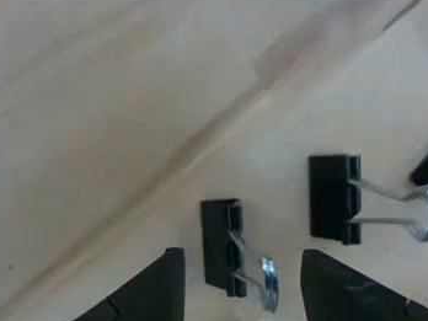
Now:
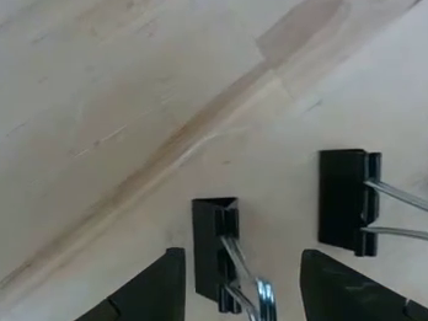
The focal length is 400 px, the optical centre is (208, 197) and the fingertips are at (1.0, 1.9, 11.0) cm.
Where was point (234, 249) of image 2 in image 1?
[240, 239]
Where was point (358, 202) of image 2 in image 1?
[343, 198]
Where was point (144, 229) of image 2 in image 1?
[160, 227]
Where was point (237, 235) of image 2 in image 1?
[241, 229]
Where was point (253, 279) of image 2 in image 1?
[258, 258]
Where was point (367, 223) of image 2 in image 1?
[351, 216]
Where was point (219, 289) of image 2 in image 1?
[226, 278]
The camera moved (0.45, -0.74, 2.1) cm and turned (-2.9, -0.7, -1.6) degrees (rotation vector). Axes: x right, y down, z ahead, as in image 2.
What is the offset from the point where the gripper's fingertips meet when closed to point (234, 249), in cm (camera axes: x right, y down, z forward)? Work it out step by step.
Match in image 1: (240, 239)
Lens distortion: small
With the camera's turn undone = (240, 239) rotated by (2.9, 0.7, 1.6) degrees = (244, 220)
Parallax in y = 220 - 249 = -29 px
Pixels from centre = 220 - 197 = 23 px
Depth = (focal length * move down - pixels from centre * move ahead) / parallax = (400 * (-0.74) - 23 * 2.1) / (-29) = (-296 - 48.3) / (-29) = -344.3 / (-29) = 11.9 cm
Right of the camera = (x - centre x) * depth / focal length = (234 - 208) * 11.9 / 400 = 0.8 cm
Down from the camera = (y - centre y) * depth / focal length = (249 - 197) * 11.9 / 400 = 1.5 cm
Offset = (right, down, depth) - fingertips = (0.8, 1.5, 11.9) - (1.0, 1.9, 11.0) = (-0.2, -0.4, 0.9) cm
Would the fingertips close on that exact spot? maybe
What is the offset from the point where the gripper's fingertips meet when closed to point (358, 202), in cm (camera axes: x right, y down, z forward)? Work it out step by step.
Match in image 1: (343, 198)
Lens distortion: small
With the camera's turn undone = (343, 198) rotated by (2.9, 0.7, 1.6) degrees = (349, 182)
Parallax in y = 182 - 202 = -20 px
Pixels from centre = 182 - 197 = -15 px
Depth = (focal length * move down - pixels from centre * move ahead) / parallax = (400 * (-0.74) - (-15) * 2.1) / (-20) = (-296 - (-31.5)) / (-20) = -264.5 / (-20) = 13.2 cm
Right of the camera = (x - centre x) * depth / focal length = (358 - 208) * 13.2 / 400 = 5.0 cm
Down from the camera = (y - centre y) * depth / focal length = (202 - 197) * 13.2 / 400 = 0.2 cm
Offset = (right, down, depth) - fingertips = (5.0, 0.2, 13.2) - (1.0, 1.9, 11.0) = (4.0, -1.7, 2.2) cm
Would the fingertips close on that exact spot? no
